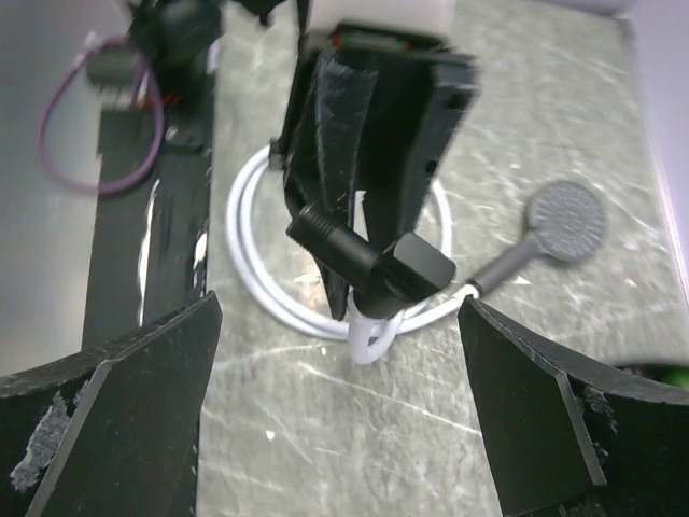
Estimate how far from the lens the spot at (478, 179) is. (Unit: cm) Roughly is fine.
The camera is 61 centimeters from the spot at (478, 179).

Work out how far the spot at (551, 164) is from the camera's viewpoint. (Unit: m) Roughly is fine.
0.66 meters or so.

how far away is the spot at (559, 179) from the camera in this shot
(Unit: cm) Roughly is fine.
Roughly 65 centimeters.

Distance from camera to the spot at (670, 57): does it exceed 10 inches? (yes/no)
yes

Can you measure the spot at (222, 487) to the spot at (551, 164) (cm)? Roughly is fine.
About 63 centimeters, straight-line.

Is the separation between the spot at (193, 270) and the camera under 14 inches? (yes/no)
no

